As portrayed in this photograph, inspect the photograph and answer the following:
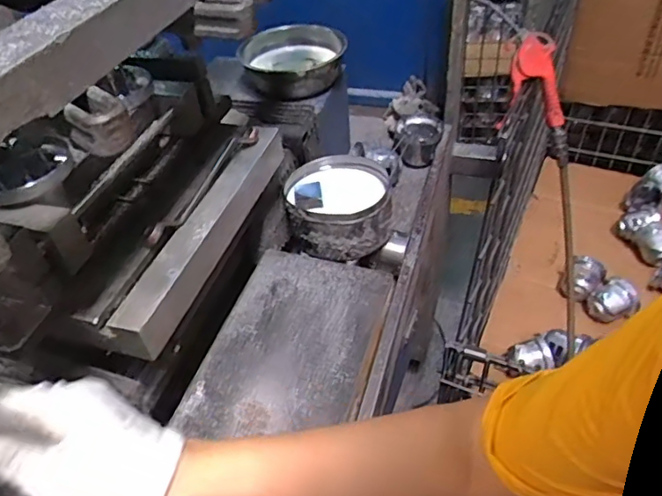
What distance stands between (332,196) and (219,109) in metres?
0.20

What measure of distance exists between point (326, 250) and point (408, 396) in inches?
28.43

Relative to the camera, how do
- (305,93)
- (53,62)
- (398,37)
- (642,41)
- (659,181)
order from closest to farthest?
1. (53,62)
2. (305,93)
3. (398,37)
4. (642,41)
5. (659,181)

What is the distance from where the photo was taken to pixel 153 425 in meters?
0.32

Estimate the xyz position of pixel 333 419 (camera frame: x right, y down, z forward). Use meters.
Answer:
(0.002, 0.182, 0.576)

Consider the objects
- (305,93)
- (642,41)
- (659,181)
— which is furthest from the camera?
(659,181)

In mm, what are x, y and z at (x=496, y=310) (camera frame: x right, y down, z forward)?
(369, 138, 1214)

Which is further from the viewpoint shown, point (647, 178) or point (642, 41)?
point (647, 178)

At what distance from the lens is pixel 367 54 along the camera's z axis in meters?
1.10

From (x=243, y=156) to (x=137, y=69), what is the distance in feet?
0.51

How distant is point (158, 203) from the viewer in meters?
0.58

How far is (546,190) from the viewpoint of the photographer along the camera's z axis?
1.49 m

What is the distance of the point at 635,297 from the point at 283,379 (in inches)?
32.70

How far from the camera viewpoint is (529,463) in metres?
0.33

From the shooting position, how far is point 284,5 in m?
1.02

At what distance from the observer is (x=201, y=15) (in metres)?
0.47

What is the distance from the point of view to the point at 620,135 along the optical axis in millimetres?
1611

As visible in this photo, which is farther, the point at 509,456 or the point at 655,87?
the point at 655,87

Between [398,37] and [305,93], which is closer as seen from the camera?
[305,93]

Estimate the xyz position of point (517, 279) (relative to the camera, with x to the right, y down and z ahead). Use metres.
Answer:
(0.433, 0.073, 1.268)

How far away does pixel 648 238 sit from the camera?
4.146 ft

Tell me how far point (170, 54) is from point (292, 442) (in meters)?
0.50

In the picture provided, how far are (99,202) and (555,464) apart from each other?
477 millimetres
